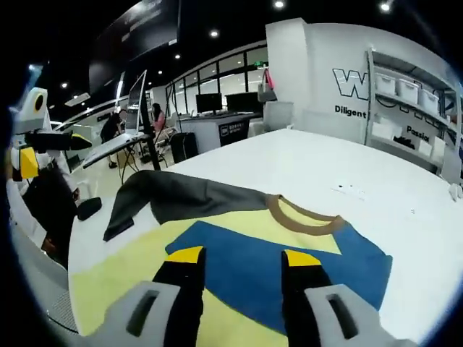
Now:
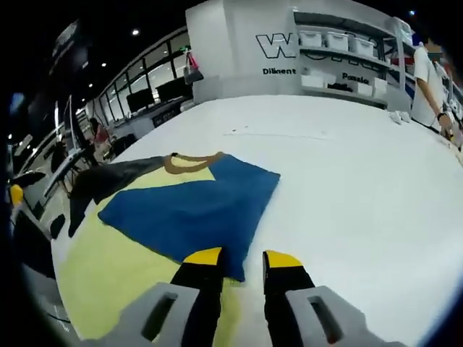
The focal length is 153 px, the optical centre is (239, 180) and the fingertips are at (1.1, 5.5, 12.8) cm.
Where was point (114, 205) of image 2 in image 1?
[190, 240]
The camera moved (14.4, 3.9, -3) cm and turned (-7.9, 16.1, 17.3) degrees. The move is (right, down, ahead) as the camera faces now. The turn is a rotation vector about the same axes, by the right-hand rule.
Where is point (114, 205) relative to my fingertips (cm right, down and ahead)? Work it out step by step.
Same point in image 1: (190, 240)
Lens distortion: too large to triangulate
Depth ≈ 21.9 cm
Right of the camera ≈ -24.0 cm
Down from the camera ≈ 4.8 cm
Offset = (right, down, depth) − fingertips = (-24.0, 4.8, 21.9) − (1.1, 5.5, 12.8) = (-25.1, -0.7, 9.1) cm
Would the fingertips close on that exact spot? no
